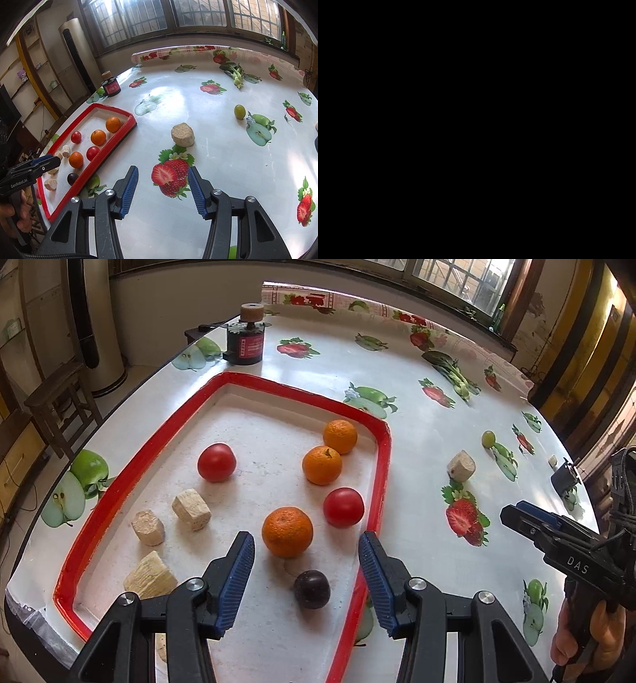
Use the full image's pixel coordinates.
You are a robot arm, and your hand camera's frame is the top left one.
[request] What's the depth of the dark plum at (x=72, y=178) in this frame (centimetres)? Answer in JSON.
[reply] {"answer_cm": 18.0}
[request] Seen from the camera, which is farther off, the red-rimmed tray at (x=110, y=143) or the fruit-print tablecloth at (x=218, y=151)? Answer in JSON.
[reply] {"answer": "red-rimmed tray"}
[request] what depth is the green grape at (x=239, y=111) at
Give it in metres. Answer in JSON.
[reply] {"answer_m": 0.200}
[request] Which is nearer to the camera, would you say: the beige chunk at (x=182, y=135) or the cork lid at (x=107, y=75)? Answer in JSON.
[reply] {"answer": "beige chunk"}
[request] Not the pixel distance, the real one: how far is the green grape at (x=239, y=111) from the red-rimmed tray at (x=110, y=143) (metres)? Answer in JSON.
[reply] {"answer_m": 0.254}
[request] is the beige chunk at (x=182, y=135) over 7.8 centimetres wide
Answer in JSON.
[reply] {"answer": false}
